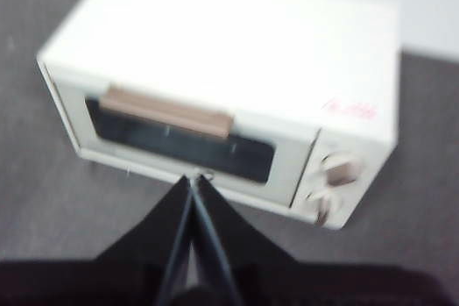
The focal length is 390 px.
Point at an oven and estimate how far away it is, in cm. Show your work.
Location: (240, 48)
Edges: (40, 51), (397, 122)
Span in the image = √((397 − 40)² + (122 − 51)²) = 364 px
Actual span ≈ 36.0 cm
Distance = focal length × actual span ÷ span in the image = 390 × 36.0 ÷ 364 = 38.6 cm
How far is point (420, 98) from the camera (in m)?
0.65
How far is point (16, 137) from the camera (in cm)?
59.7
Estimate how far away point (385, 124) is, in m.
0.35
